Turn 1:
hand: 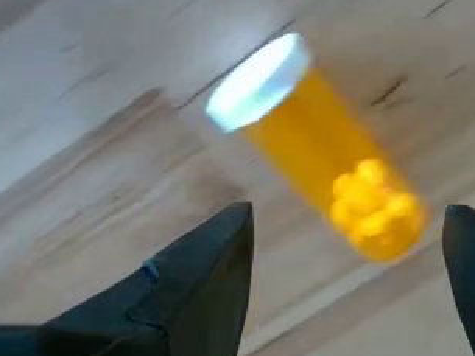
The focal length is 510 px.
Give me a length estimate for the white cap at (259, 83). roughly 3 centimetres
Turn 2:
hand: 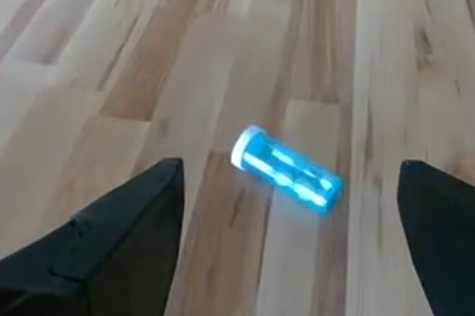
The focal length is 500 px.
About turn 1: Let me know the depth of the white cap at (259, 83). roughly 13 centimetres
